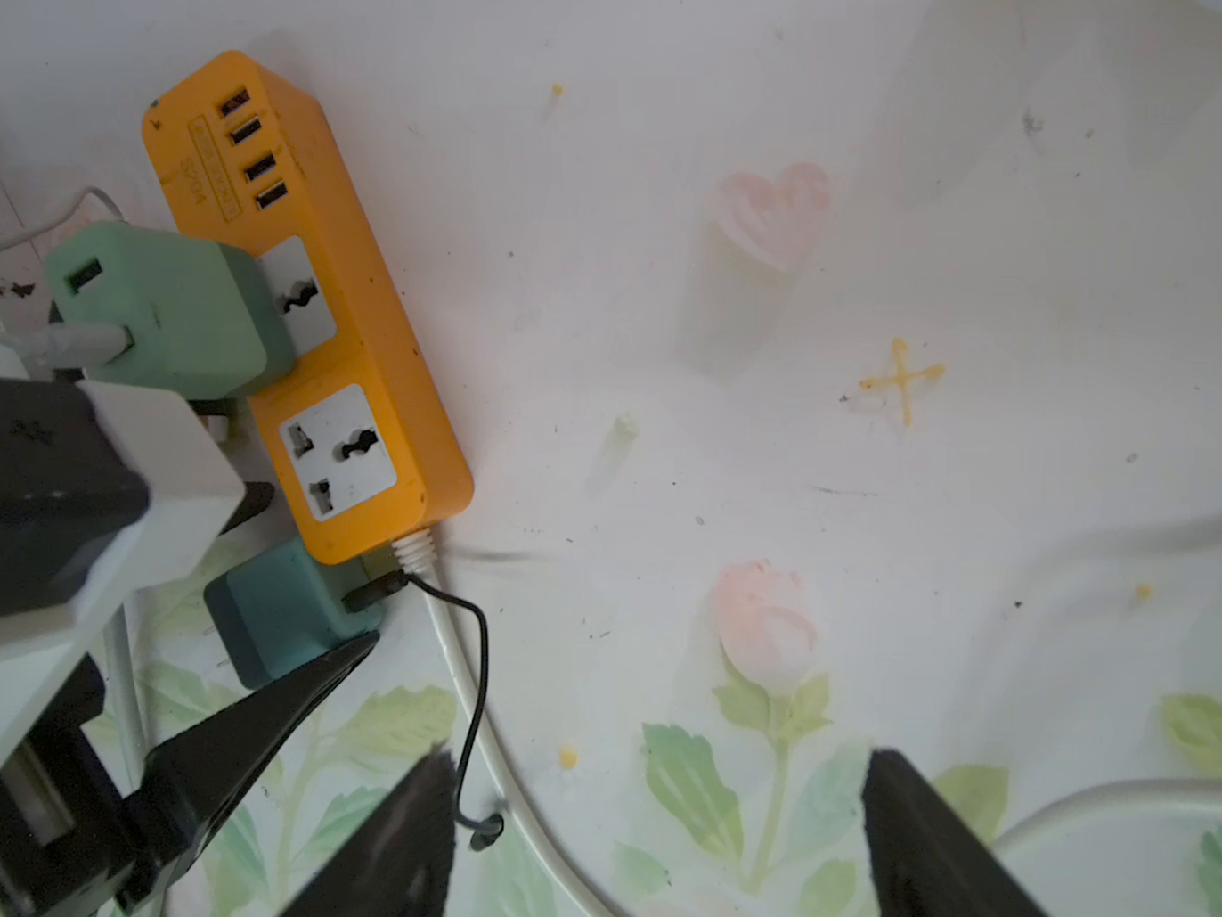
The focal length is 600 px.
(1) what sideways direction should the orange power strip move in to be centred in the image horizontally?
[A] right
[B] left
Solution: [A] right
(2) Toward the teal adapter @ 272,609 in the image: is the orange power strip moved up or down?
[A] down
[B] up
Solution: [A] down
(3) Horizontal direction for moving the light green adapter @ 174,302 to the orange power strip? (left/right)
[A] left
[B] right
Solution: [B] right
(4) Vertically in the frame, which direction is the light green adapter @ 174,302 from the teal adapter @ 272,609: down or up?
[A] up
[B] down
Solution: [A] up
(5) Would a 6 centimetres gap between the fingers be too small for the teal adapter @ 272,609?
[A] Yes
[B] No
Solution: [B] No
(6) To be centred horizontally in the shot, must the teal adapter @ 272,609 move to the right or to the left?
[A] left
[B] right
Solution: [B] right
